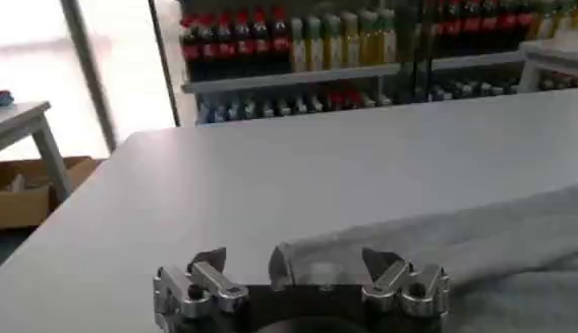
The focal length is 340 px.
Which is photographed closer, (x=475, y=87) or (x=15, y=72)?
(x=475, y=87)

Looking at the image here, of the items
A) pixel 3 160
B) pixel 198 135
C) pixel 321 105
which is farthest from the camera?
pixel 3 160

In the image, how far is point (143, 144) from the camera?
1.929ft

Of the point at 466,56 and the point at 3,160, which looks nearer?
the point at 466,56

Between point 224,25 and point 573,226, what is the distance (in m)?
1.258

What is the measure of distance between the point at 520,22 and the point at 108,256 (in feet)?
5.439

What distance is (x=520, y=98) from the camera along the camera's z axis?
65.8 cm

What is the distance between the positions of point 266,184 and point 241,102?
1.177 metres

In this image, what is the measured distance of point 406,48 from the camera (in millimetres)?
1332

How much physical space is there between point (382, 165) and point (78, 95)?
210.8cm

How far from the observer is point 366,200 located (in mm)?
377

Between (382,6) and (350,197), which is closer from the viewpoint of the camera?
(350,197)

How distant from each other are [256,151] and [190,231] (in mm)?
208

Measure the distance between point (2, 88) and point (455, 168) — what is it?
247.9 cm

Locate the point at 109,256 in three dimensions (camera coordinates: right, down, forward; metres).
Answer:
(-0.176, 0.088, 0.318)

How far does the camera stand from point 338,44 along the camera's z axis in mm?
1343

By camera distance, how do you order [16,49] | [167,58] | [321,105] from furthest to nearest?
1. [16,49]
2. [321,105]
3. [167,58]

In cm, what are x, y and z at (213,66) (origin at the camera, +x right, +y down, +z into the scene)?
(-30.7, -40.2, 135.2)

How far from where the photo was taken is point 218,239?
331mm

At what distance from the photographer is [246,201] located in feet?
1.288

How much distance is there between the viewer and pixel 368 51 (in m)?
1.368

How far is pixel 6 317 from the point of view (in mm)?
257

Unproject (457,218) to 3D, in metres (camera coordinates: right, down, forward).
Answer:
(0.164, 0.051, 0.332)
